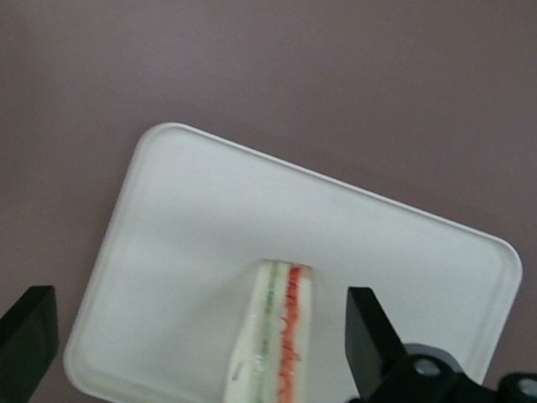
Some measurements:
Query: Hey, is the tray near (208, 206) within 10 cm of your fingertips right now? Write 1 for yes and 0 for no.
Result: 0
